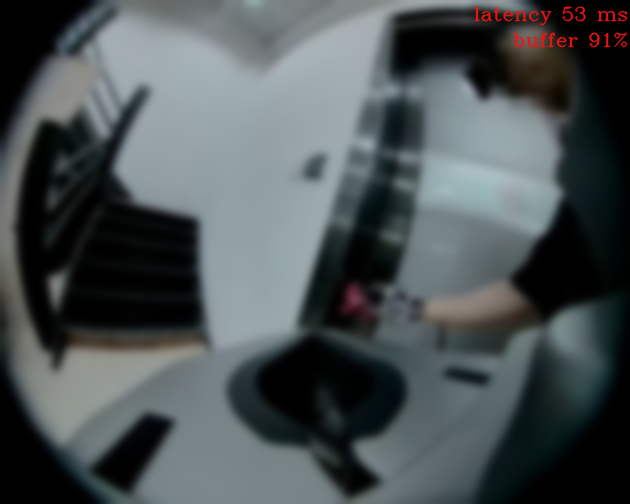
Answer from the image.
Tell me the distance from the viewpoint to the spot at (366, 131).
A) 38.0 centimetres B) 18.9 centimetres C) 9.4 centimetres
A)
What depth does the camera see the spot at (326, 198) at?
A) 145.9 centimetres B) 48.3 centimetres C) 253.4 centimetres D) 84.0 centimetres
B)
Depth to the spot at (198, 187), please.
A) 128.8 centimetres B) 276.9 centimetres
A)
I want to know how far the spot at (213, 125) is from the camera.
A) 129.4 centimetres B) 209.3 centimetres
A)
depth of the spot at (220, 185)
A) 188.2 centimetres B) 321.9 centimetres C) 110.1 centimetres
C)
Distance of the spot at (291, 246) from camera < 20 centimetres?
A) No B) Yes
A)
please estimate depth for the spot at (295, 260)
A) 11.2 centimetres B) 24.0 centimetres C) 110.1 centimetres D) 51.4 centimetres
D)
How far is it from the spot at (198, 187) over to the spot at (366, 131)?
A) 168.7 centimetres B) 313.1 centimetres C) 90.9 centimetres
A)
